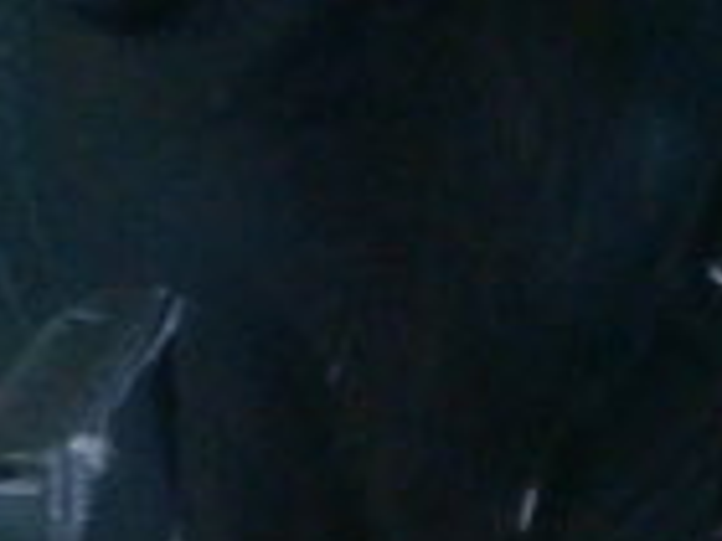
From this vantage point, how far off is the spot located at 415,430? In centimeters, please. Approx. 17.4 cm.
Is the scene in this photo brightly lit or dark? The scene is very dark.
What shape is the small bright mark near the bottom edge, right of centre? A short, slightly slanted streak
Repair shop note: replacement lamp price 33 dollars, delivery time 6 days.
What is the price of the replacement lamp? The replacement lamp costs 33 dollars.
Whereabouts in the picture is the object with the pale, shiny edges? In the lower left corner
